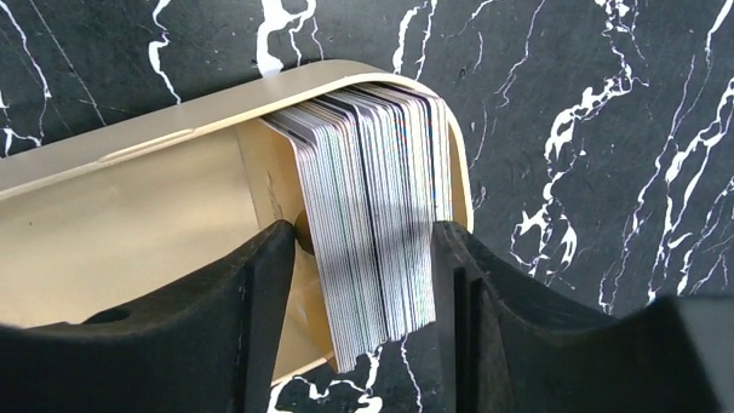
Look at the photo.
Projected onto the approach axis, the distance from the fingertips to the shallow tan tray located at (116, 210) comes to 18 mm.
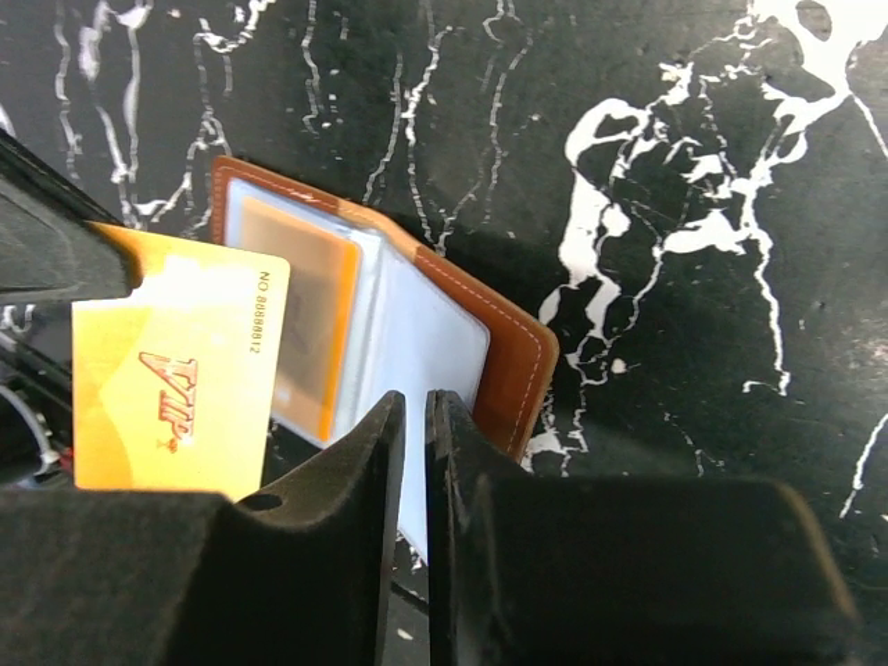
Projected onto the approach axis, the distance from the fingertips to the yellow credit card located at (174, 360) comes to 11 mm.
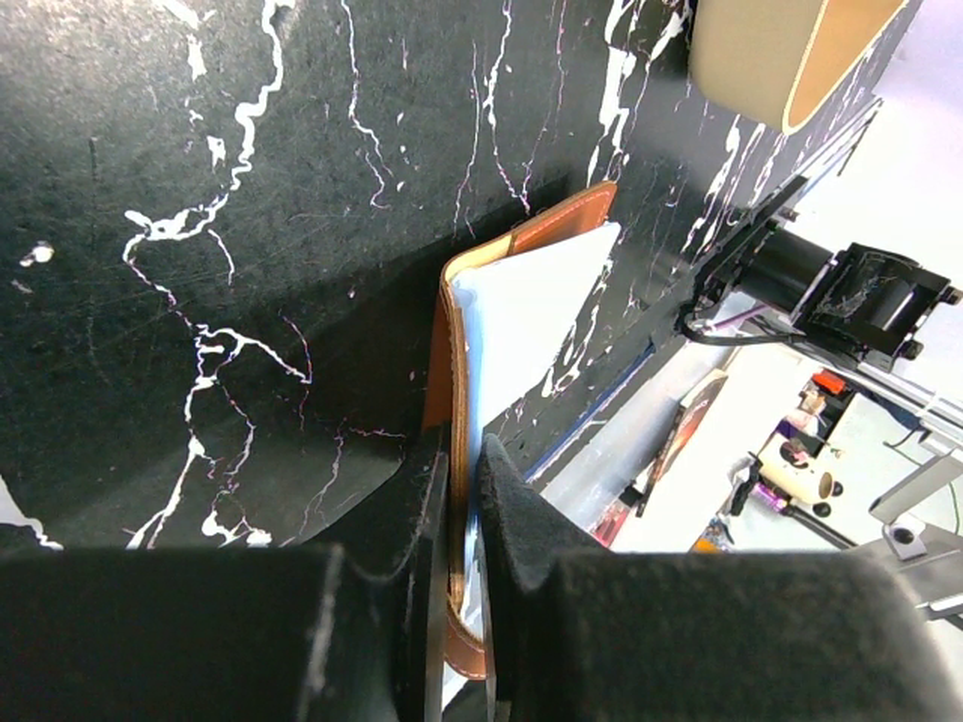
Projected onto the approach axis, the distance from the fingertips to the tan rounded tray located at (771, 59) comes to 113 mm.
